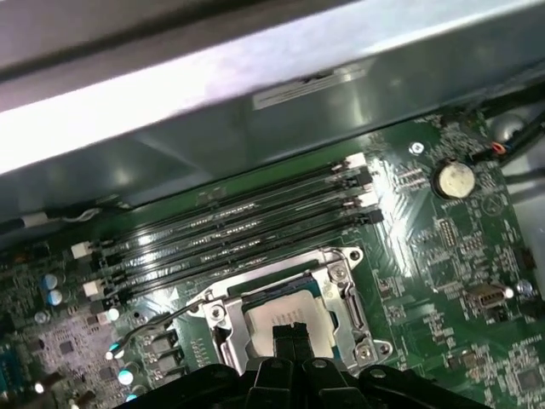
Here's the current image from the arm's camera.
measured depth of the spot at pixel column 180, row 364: 19cm
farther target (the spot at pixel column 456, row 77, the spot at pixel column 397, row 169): the spot at pixel column 397, row 169
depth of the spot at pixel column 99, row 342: 19cm
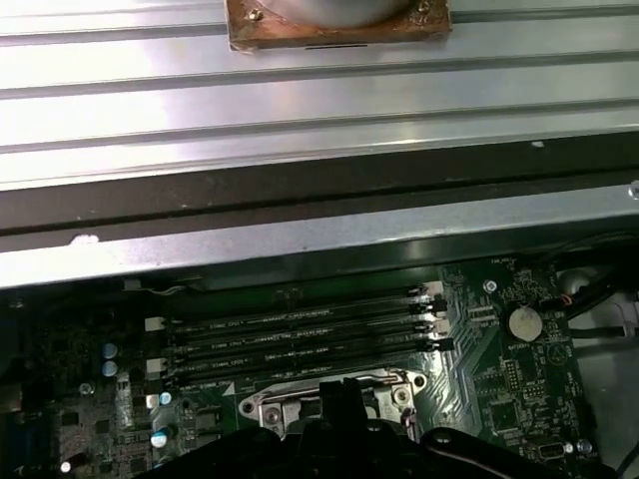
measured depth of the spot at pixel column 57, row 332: 21cm
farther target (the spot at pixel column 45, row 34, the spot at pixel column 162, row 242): the spot at pixel column 45, row 34
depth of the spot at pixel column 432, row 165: 8cm
